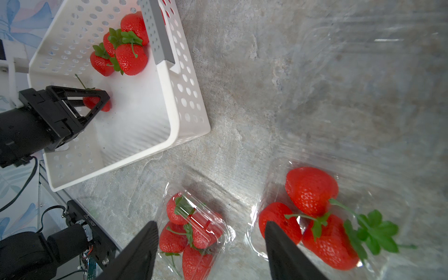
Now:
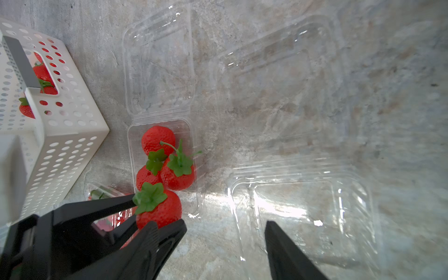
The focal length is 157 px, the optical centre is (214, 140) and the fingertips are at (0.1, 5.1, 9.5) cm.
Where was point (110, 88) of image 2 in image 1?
[231, 81]
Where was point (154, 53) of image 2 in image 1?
[335, 66]
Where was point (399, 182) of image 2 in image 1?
out of view
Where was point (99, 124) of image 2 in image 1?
[205, 121]
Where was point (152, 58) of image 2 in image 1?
[327, 71]
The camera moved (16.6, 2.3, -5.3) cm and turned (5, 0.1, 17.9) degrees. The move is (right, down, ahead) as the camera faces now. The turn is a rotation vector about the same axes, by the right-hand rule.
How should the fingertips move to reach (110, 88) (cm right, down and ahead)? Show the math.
Match in image 1: (231, 81)
Lens distortion: small
With the camera's turn undone = (231, 81) rotated by (-5, -0.1, -17.9) degrees = (214, 94)
Parallax in x = 214 - 110 = 104 px
Pixels from centre = 214 - 214 = 0 px
Depth = (focal length * move right - pixels from centre * move ahead) / parallax = (157 * 16.6 - 0 * (-5.3)) / 104 = (2606.2 - 0) / 104 = 2606.2 / 104 = 25.1 cm
Right of the camera: about -16.5 cm
Down from the camera: about -7.7 cm
Offset = (right, down, depth) - fingertips = (-16.5, -7.7, 25.1) - (0.1, 5.1, 9.5) = (-16.6, -12.8, 15.6) cm
Between the fingers? no
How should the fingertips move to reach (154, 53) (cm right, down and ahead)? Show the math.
Match in image 1: (335, 66)
Lens distortion: small
With the camera's turn undone = (335, 66) rotated by (-5, -0.1, -17.9) degrees = (304, 51)
Parallax in x = 304 - 154 = 150 px
Pixels from centre = 304 - 214 = 90 px
Depth = (focal length * move right - pixels from centre * move ahead) / parallax = (157 * 16.6 - 90 * (-5.3)) / 150 = (2606.2 - (-477)) / 150 = 3083.2 / 150 = 20.6 cm
Right of the camera: about -7.7 cm
Down from the camera: about -10.6 cm
Offset = (right, down, depth) - fingertips = (-7.7, -10.6, 20.6) - (0.1, 5.1, 9.5) = (-7.8, -15.7, 11.1) cm
Between the fingers? no
